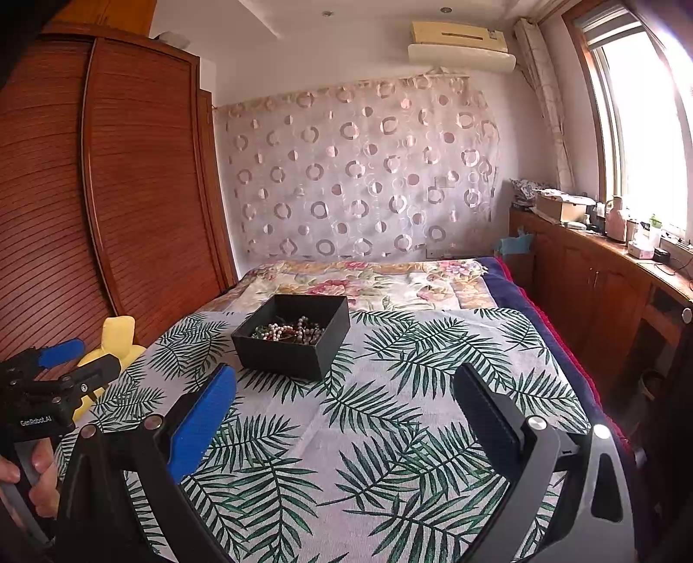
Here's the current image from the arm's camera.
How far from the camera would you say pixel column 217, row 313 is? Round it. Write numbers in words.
fifty-three centimetres
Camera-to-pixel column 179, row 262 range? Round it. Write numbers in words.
one hundred ten centimetres
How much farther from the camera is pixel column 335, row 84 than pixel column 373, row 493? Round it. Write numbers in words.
one hundred fifty-one centimetres
